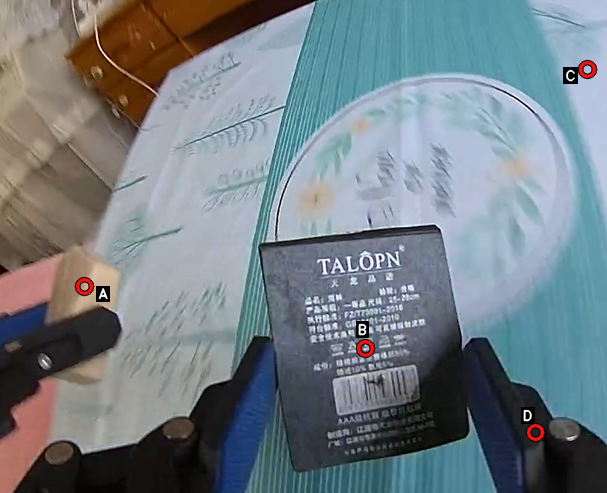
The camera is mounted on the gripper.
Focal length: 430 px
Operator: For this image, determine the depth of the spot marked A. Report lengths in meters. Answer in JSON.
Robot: {"estimate_m": 0.16}
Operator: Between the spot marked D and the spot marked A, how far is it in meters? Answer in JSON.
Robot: {"estimate_m": 0.17}
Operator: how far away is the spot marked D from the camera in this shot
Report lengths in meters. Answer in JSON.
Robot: {"estimate_m": 0.06}
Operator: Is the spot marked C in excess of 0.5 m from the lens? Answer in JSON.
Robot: {"estimate": false}
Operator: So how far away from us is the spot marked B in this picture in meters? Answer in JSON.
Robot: {"estimate_m": 0.11}
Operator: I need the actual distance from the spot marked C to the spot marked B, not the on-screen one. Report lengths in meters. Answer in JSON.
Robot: {"estimate_m": 0.25}
